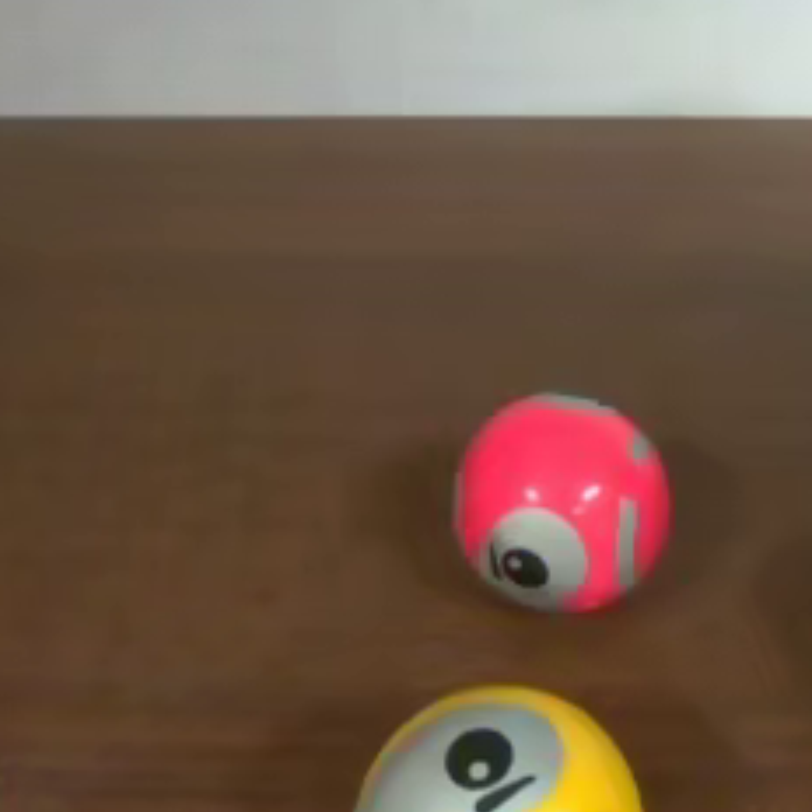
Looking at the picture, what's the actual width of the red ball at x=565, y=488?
Approximately 5.5 cm
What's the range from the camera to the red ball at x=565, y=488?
Approximately 29.0 cm
